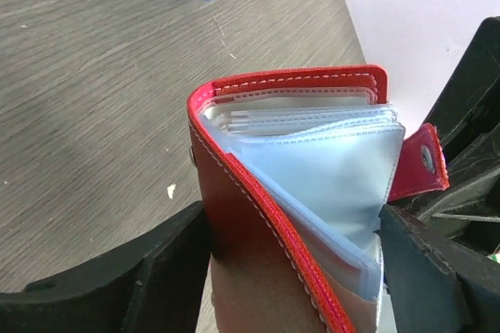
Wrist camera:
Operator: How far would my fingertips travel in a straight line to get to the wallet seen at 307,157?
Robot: 0.04 meters
